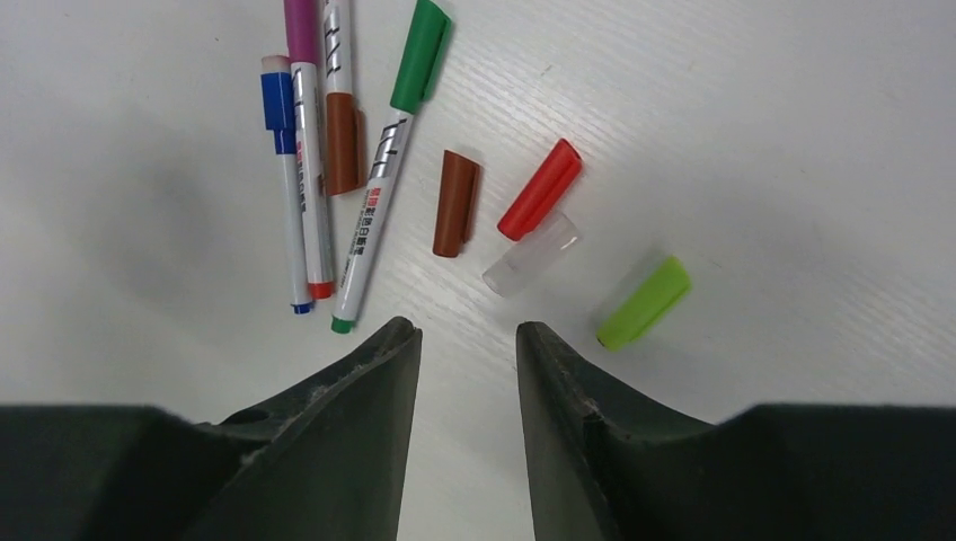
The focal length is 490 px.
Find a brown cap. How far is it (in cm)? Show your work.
Position in the image: (459, 169)
Opposite edges: (451, 257), (462, 156)
Size in the image = √((462 − 451)² + (257 − 156)²) = 102 px
Real size ≈ 4.0 cm
Distance = focal length × real size ÷ size in the image = 490 × 4.0 ÷ 102 = 19.2 cm
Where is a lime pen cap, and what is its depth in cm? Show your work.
Position in the image: (665, 287)
Opposite edges: (605, 347), (684, 269)
Size in the image = √((684 − 605)² + (347 − 269)²) = 111 px
Real size ≈ 4.0 cm
Distance = focal length × real size ÷ size in the image = 490 × 4.0 ÷ 111 = 17.7 cm
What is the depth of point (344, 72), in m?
0.195
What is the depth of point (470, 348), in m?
0.209
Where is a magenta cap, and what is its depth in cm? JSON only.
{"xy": [303, 23], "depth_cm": 19.5}
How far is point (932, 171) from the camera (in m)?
0.157
